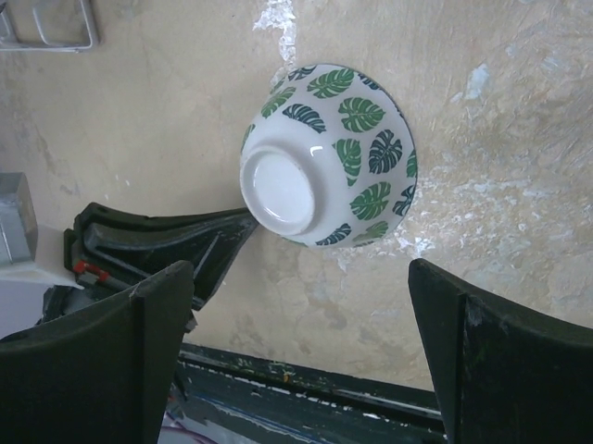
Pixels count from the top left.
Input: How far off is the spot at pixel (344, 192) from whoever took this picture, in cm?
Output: 19.2 centimeters.
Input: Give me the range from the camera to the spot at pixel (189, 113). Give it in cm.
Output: 30.3 centimeters.
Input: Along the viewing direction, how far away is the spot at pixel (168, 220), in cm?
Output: 27.4 centimeters.
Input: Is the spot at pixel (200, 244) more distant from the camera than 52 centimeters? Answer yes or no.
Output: No.
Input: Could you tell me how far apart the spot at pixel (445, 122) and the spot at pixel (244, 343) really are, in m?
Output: 0.326 meters.
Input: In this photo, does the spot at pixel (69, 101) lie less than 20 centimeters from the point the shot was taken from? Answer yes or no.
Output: No.
